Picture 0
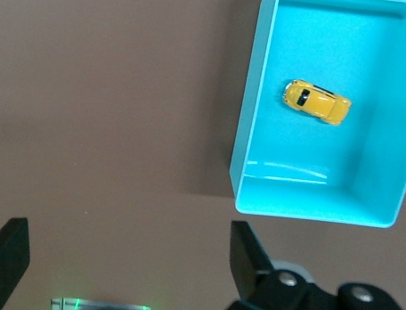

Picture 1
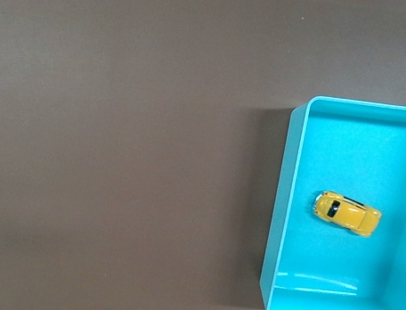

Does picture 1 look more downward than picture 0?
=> No.
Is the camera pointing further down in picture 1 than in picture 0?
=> No.
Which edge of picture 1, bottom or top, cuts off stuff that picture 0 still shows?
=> Bottom.
